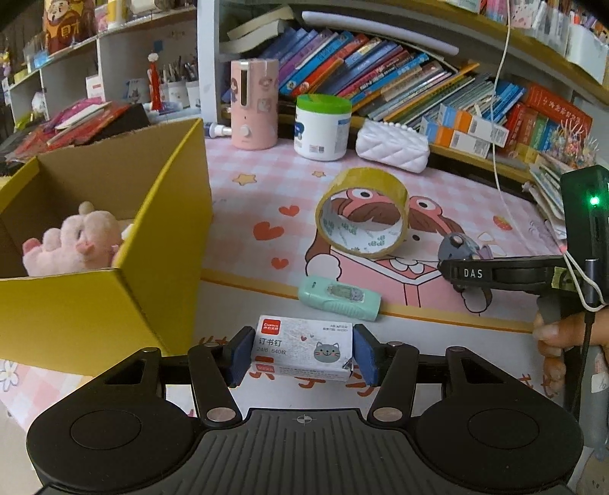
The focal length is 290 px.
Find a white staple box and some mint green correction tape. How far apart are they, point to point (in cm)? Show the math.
White staple box: at (303, 352), depth ≈ 13.4 cm
Mint green correction tape: at (339, 299), depth ≈ 22.5 cm
Difference across the image ≈ 3.1 cm
Depth difference = 22.5 − 13.4 = 9.1 cm
Total distance = √(difference across the image² + depth difference²) = √(3.1² + 9.1²) = 9.6 cm
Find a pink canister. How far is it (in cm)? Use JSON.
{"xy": [253, 103], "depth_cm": 40.9}
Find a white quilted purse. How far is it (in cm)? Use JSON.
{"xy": [392, 145], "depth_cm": 41.9}
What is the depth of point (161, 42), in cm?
63.7
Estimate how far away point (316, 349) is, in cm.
13.5
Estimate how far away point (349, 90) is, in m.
0.506
